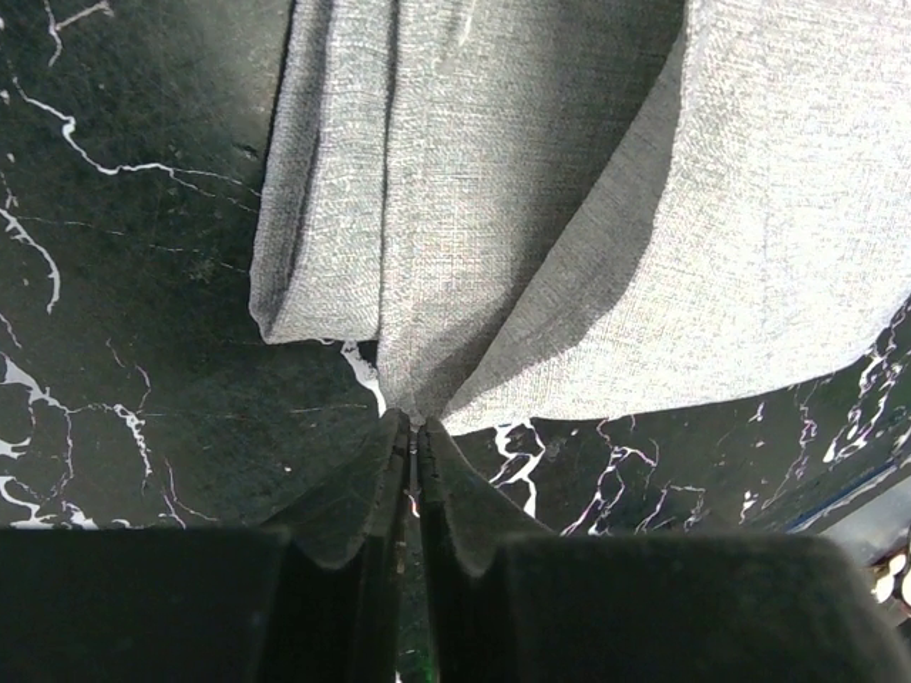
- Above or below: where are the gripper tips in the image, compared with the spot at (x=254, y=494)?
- Above
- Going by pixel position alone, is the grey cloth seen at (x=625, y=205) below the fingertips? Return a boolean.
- False
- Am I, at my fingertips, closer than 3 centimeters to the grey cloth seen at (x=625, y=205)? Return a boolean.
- False
